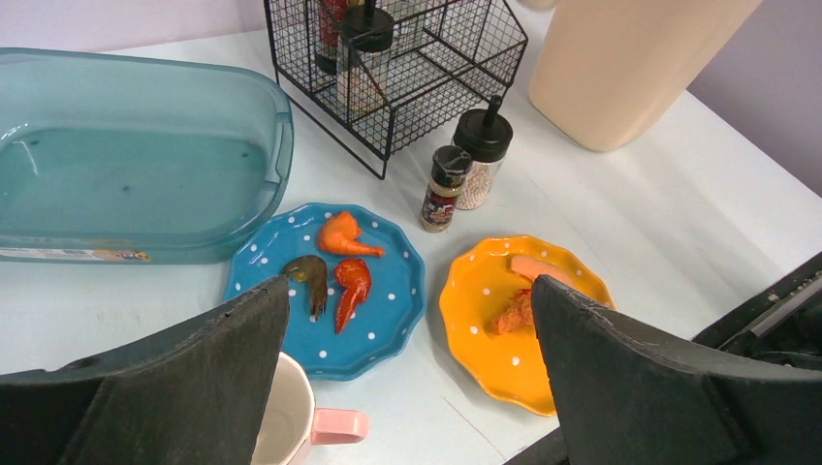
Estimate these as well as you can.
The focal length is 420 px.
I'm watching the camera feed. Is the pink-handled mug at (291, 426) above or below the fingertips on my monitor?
Below.
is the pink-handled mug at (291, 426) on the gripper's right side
No.
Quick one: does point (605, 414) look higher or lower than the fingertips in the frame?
Lower.
